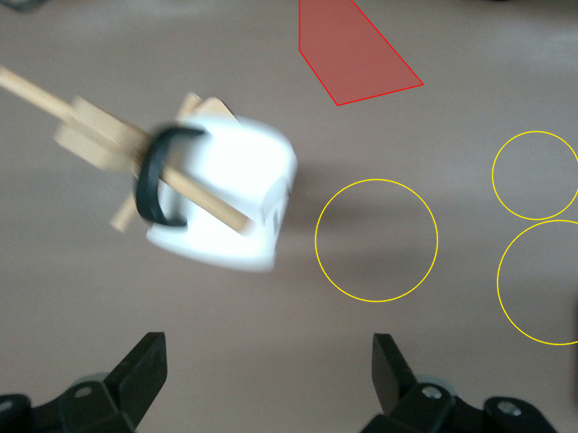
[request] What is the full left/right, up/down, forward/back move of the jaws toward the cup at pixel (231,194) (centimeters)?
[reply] left 2.8 cm; up 7.3 cm; forward 6.3 cm
